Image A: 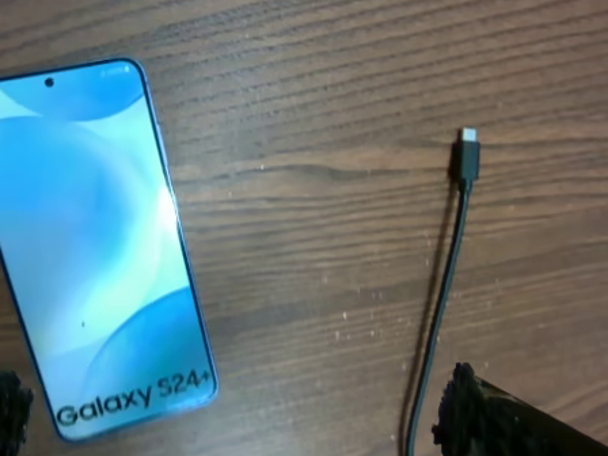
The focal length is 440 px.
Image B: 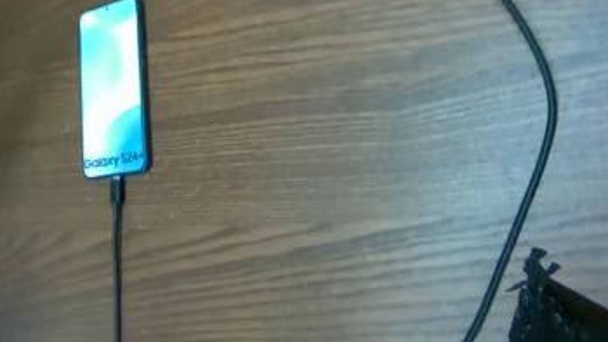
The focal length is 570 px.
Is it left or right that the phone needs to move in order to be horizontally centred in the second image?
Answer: right
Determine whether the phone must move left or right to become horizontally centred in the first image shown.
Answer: right
